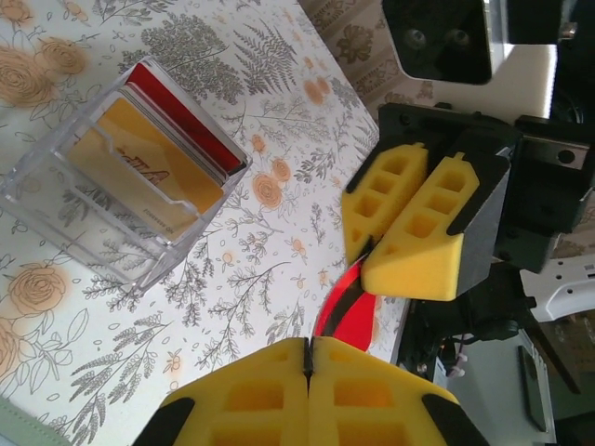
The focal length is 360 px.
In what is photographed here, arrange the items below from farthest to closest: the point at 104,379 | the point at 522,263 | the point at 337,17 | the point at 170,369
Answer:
the point at 337,17, the point at 170,369, the point at 104,379, the point at 522,263

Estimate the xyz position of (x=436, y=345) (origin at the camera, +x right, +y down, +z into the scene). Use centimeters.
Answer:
(19.4, 17.3, 51.4)

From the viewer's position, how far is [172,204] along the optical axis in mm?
244

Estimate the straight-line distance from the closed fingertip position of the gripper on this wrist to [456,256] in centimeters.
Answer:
7.2

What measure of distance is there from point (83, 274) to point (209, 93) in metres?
0.220

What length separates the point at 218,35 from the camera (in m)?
0.410

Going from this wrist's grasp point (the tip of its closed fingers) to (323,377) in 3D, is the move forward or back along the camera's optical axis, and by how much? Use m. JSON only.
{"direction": "back", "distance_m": 0.025}

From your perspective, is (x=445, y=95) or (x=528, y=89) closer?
(x=528, y=89)

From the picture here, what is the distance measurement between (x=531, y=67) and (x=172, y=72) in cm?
29.9

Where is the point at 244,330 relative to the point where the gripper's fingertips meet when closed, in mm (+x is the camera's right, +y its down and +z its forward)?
(-48, 55, 209)

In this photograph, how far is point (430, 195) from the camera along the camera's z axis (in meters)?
0.144

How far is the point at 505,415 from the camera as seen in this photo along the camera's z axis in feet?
2.090

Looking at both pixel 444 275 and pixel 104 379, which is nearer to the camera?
pixel 444 275

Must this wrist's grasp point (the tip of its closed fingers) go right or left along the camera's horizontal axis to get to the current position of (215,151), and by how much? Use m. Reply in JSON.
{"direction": "left", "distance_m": 0.059}

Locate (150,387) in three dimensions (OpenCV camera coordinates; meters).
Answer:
(-0.098, 0.107, 0.234)

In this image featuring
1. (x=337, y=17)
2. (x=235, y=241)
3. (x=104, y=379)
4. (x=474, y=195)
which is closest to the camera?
(x=474, y=195)

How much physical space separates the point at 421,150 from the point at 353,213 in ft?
0.135

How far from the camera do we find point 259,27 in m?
0.479

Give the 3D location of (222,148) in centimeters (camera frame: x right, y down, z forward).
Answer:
(-5.2, -5.0, 24.2)

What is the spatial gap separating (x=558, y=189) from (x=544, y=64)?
51 millimetres

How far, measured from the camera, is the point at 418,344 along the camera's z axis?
1.588 feet

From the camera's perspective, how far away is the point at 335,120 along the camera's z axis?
54.3 cm

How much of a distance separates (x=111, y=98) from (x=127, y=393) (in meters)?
0.181

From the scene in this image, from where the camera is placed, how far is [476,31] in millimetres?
126

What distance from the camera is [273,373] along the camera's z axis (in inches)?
2.79

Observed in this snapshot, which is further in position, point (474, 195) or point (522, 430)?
point (522, 430)

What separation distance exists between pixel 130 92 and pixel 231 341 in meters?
0.195
